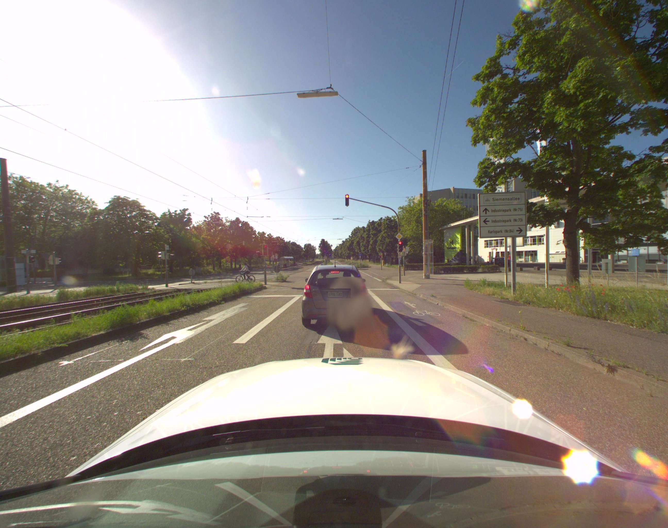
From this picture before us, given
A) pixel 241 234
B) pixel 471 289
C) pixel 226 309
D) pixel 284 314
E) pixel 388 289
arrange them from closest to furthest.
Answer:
pixel 284 314
pixel 226 309
pixel 471 289
pixel 388 289
pixel 241 234

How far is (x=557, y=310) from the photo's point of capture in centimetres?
728

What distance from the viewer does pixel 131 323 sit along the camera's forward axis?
607 cm

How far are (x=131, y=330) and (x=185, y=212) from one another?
46.1 m

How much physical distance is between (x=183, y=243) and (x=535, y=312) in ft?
169

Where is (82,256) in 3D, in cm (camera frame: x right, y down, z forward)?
(-3651, -79, 3568)

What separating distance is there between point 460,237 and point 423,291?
4067 cm

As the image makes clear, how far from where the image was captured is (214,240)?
5660 cm

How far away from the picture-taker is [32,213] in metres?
38.2

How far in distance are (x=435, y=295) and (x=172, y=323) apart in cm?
972

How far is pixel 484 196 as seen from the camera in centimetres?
1011

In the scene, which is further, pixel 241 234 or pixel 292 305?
pixel 241 234

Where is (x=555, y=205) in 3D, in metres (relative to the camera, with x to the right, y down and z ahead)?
(10.17, -2.63, 11.71)

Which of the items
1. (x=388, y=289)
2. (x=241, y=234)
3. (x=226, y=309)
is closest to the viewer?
(x=226, y=309)

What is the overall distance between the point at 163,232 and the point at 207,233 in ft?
44.9

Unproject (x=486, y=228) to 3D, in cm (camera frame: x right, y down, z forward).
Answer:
(600, -136, 1012)

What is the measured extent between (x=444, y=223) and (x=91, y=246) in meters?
61.7

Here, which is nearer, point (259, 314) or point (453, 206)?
point (259, 314)

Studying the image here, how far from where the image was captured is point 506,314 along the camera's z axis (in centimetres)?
677

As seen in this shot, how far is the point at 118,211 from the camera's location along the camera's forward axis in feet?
132

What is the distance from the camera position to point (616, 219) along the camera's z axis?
36.9ft

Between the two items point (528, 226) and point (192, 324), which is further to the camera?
point (528, 226)

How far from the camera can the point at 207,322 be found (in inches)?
260
